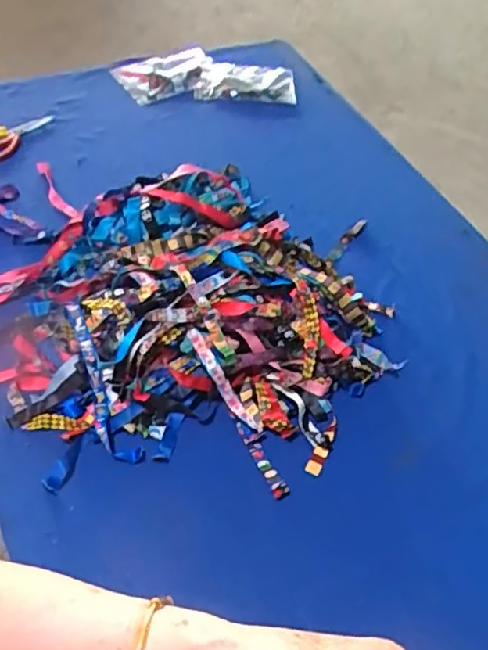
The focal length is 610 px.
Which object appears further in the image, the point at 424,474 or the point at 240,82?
the point at 240,82

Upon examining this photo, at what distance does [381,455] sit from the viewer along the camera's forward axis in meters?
0.910

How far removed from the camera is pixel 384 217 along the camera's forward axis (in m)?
1.294

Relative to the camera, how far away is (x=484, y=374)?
1042 mm

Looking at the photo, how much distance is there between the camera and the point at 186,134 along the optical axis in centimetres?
141.7

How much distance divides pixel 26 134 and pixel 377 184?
744 mm

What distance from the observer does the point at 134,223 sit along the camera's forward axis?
3.240 ft

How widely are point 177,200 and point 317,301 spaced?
27.9cm

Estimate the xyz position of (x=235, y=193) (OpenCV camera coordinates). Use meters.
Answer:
(-0.016, -0.237, 1.152)

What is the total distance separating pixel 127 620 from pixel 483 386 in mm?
848

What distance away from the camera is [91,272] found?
3.327 feet

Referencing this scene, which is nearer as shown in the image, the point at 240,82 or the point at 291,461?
the point at 291,461

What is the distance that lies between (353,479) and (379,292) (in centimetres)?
40.6

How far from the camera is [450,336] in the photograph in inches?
43.48

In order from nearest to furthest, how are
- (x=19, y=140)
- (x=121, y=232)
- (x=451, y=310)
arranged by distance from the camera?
(x=121, y=232)
(x=451, y=310)
(x=19, y=140)

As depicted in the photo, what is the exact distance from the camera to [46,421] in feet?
2.846

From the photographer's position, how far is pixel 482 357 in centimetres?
106.8

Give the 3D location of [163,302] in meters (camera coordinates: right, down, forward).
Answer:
(-0.121, -0.032, 0.915)

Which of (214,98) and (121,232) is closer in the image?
(121,232)

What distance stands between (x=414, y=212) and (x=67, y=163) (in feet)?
2.369

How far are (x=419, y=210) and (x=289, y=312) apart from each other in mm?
500

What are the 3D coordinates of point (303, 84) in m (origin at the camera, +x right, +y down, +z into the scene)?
(0.149, -0.601, 1.630)

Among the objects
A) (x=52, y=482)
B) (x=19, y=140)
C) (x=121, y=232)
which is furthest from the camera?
(x=19, y=140)
